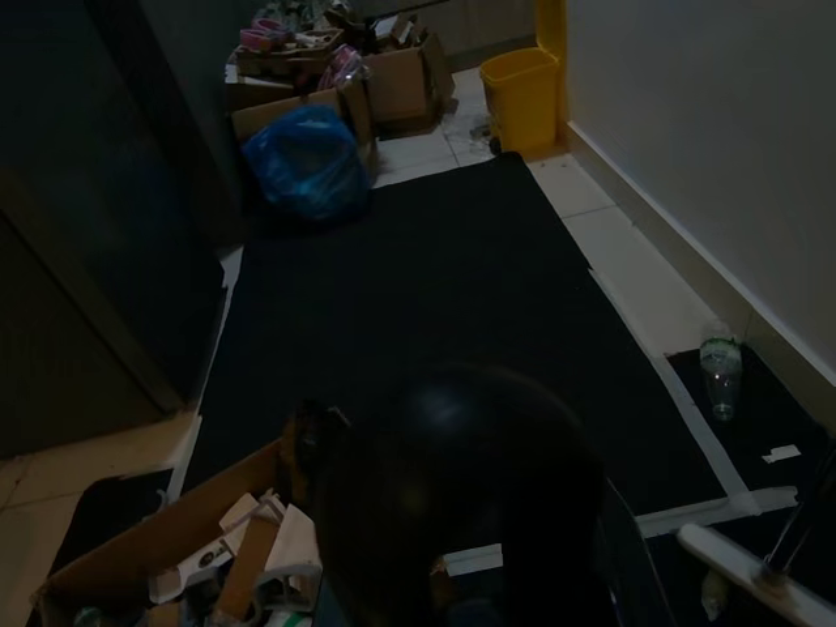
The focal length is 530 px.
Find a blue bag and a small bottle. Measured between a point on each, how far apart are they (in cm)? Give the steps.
Blue bag: pixel (323, 176), depth ≈ 151.6 cm
Small bottle: pixel (721, 359), depth ≈ 89.5 cm
Gap across the image ≈ 91.4 cm
Depth gap = 151.6 − 89.5 = 62.1 cm
Straight-line distance = √(gap across the image² + depth gap²) = √(91.4² + 62.1²) = 110.5 cm
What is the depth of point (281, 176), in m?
1.531
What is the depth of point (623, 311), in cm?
107.8
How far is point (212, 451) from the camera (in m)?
1.022
